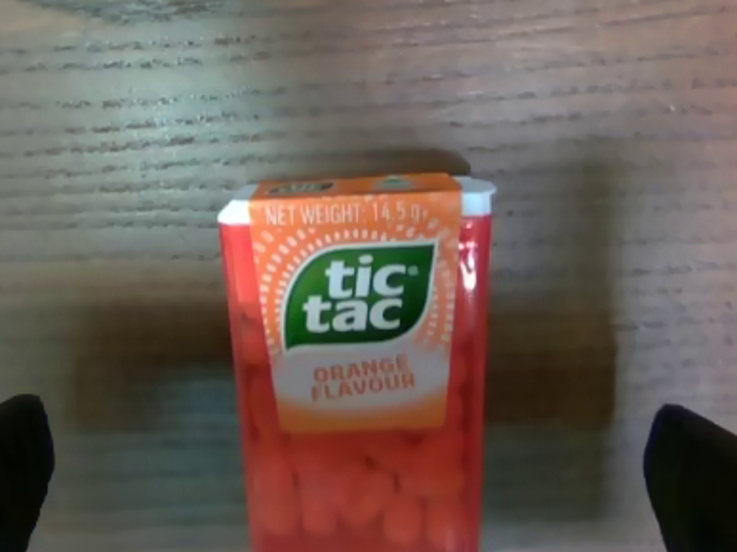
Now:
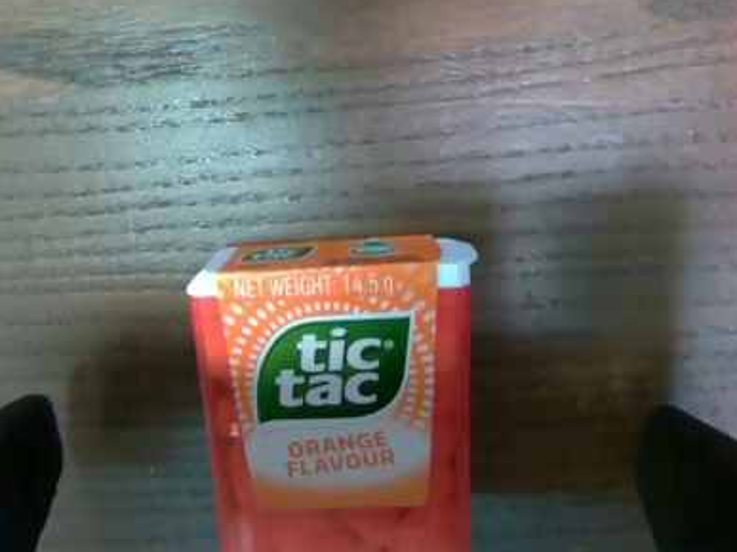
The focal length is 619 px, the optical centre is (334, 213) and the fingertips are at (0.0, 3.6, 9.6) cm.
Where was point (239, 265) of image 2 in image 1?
[267, 196]
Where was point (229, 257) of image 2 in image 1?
[256, 190]
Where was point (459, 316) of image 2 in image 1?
[479, 246]
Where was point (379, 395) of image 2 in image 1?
[403, 321]
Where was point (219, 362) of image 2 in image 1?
[249, 290]
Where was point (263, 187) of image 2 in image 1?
[283, 126]
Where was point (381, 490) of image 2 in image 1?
[401, 412]
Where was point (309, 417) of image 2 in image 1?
[335, 342]
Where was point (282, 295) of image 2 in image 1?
[313, 223]
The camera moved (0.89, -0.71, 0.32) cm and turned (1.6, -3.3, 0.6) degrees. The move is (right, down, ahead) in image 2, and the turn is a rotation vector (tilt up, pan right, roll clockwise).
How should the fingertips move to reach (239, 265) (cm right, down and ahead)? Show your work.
In image 1: (267, 196)
Lens distortion: small
Without the rotation = (267, 196) rotated by (-1.6, 3.3, -0.6) degrees = (303, 214)
Parallax in x = 303 - 239 = 64 px
Pixels from centre = 303 - 334 = -31 px
Depth = (focal length * move right - pixels from centre * move ahead) / parallax = (619 * 0.89 - (-31) * 0.32) / 64 = (550.91 - (-9.92)) / 64 = 560.83 / 64 = 8.8 cm
Right of the camera = (x - centre x) * depth / focal length = (239 - 334) * 8.8 / 619 = -1.4 cm
Down from the camera = (y - centre y) * depth / focal length = (265 - 213) * 8.8 / 619 = 0.7 cm
From the fingertips = (right, down, depth) - fingertips = (-1.4, 0.7, 8.8) - (0.0, 3.6, 9.6) = (-1.4, -2.9, -0.8) cm
Between the fingers? no
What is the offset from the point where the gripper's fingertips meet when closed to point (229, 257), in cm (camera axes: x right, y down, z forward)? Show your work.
In image 1: (256, 190)
Lens distortion: small
Without the rotation = (256, 190) rotated by (-1.6, 3.3, -0.6) degrees = (292, 208)
Parallax in x = 292 - 229 = 63 px
Pixels from centre = 292 - 334 = -42 px
Depth = (focal length * move right - pixels from centre * move ahead) / parallax = (619 * 0.89 - (-42) * 0.32) / 63 = (550.91 - (-13.44)) / 63 = 564.35 / 63 = 9.0 cm
Right of the camera = (x - centre x) * depth / focal length = (229 - 334) * 9.0 / 619 = -1.5 cm
Down from the camera = (y - centre y) * depth / focal length = (257 - 213) * 9.0 / 619 = 0.6 cm
From the fingertips = (right, down, depth) - fingertips = (-1.5, 0.6, 9.0) - (0.0, 3.6, 9.6) = (-1.5, -3.0, -0.6) cm
Between the fingers? no
